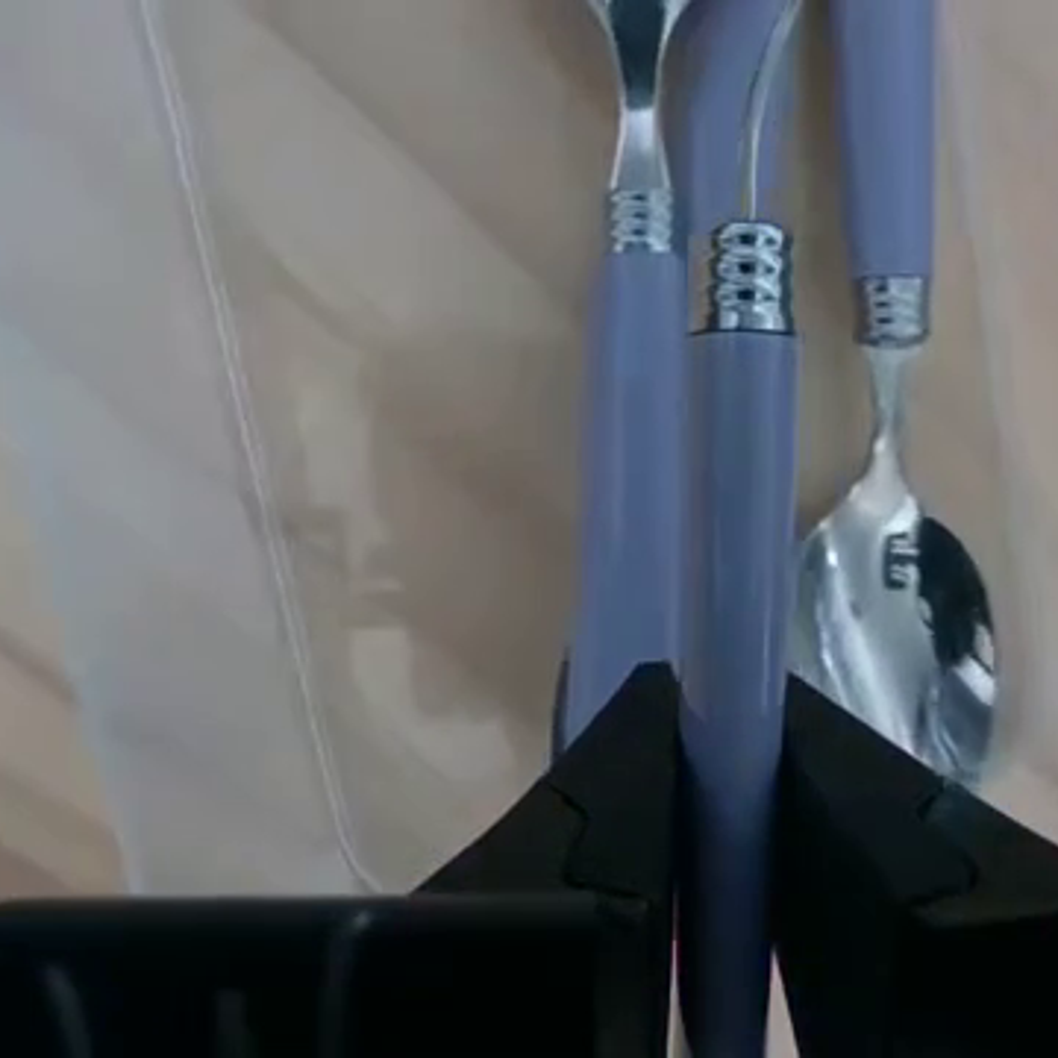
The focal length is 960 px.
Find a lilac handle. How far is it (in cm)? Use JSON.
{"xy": [891, 174], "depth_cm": 15.2}
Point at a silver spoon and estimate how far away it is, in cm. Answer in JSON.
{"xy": [891, 615], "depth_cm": 16.3}
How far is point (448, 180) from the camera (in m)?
0.146
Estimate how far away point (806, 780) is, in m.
0.078
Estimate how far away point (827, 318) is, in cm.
15.7
